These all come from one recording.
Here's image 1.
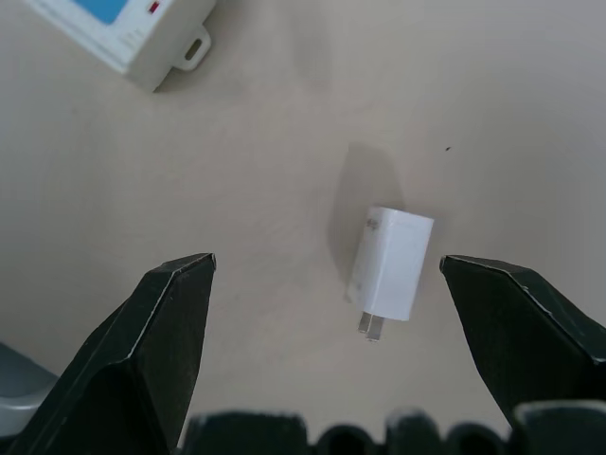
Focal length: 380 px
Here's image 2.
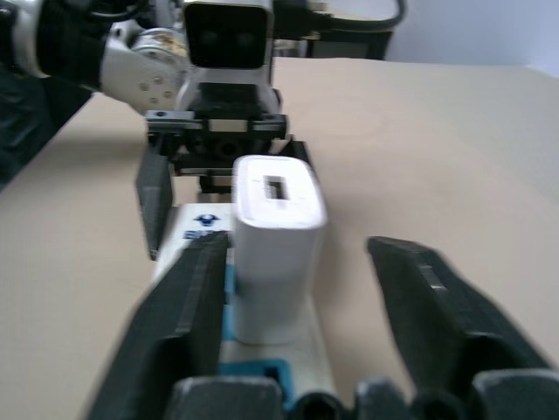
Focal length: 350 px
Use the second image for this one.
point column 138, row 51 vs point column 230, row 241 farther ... point column 138, row 51
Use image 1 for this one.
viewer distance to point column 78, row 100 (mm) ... 173
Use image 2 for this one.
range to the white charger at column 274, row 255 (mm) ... 98
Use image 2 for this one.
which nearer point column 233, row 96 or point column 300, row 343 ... point column 300, row 343
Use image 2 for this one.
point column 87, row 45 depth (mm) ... 243
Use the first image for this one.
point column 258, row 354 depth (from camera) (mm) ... 199
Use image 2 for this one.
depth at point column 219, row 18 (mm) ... 153
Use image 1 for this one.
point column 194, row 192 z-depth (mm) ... 186
